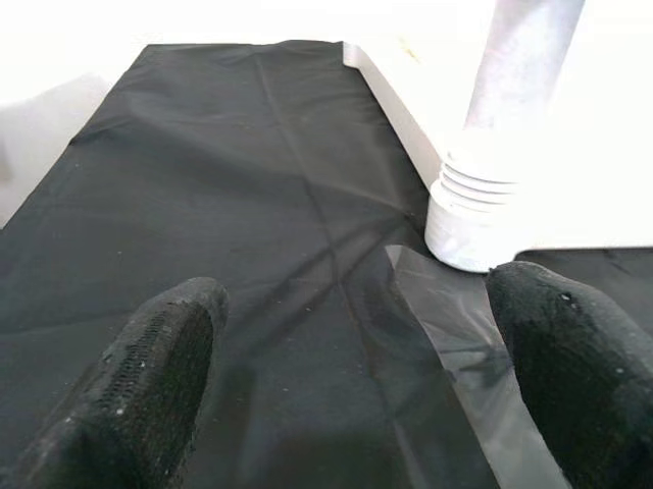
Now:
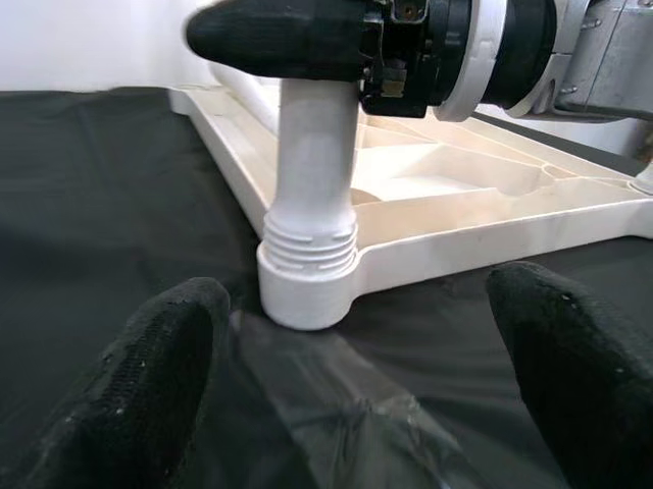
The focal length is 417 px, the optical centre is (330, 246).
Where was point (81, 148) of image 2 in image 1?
[258, 93]
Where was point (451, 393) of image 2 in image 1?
hidden
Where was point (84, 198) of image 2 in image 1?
[260, 137]
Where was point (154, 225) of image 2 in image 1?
[319, 168]
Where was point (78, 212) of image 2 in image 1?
[255, 149]
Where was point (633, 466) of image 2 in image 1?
on the gripper
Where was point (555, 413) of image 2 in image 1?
on the gripper
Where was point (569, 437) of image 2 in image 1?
on the gripper
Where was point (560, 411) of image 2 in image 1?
on the gripper
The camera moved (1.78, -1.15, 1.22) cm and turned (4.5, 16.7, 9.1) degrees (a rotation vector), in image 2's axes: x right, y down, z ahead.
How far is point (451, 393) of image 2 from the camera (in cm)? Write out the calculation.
In image 1: hidden, so can't triangulate
Depth by eye ≈ 19.4 cm
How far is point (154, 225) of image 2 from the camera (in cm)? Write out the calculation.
In image 1: (319, 168)
Lens distortion: small
With the camera's turn undone = (319, 168) rotated by (-4.5, -16.7, -9.1) degrees = (184, 211)
Shift in x = 184 - 154 = 30 px
Pixels from centre = 184 - 330 = -146 px
Depth = (focal length × move right - pixels from centre × move ahead) / shift = (417 × 1.78 - (-146) × 1.22) / 30 = (742.26 - (-178.12)) / 30 = 920.38 / 30 = 30.7 cm
